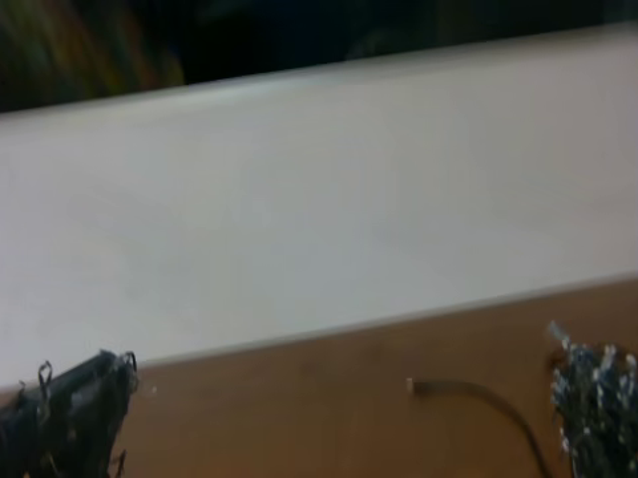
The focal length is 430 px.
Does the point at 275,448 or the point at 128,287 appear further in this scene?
the point at 128,287

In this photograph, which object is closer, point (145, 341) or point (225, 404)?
point (225, 404)

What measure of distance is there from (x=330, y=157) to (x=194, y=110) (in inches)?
7.50

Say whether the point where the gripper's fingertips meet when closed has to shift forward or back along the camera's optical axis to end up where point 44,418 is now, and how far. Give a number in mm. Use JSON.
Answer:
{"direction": "back", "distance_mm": 21}

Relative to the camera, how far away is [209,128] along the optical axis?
0.582 m

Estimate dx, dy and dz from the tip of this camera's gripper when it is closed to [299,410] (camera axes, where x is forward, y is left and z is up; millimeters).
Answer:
(393, 24, -160)

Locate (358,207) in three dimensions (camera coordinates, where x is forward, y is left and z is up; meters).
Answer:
(0.619, -0.057, 0.045)

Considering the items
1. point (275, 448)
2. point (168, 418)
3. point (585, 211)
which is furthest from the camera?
point (585, 211)

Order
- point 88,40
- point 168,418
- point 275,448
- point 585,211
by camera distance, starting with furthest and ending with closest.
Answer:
1. point 585,211
2. point 88,40
3. point 168,418
4. point 275,448

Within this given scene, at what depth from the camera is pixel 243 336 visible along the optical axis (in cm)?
65.7

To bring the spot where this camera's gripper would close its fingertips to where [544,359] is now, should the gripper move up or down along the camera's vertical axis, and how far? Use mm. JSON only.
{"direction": "down", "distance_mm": 109}

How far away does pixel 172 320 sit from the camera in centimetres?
64.5

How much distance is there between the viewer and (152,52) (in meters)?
0.589

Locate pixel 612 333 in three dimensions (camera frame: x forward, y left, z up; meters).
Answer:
(0.527, -0.369, -0.120)

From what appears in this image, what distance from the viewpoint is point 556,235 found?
0.647 m

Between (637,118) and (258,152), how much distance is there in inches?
21.67

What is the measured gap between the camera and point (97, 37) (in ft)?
1.913

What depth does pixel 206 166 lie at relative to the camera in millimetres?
594

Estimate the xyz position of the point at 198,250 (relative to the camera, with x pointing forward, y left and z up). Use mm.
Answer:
(622, 171, -16)

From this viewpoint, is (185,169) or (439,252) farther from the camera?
(439,252)

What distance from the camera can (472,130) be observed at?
1.970ft

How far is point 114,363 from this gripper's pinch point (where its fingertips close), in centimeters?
4.9

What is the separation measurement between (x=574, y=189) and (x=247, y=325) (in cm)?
53.2

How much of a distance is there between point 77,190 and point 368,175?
0.399m

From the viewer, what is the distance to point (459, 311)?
0.659 meters

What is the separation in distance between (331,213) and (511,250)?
11.12 inches

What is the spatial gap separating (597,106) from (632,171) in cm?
11.7
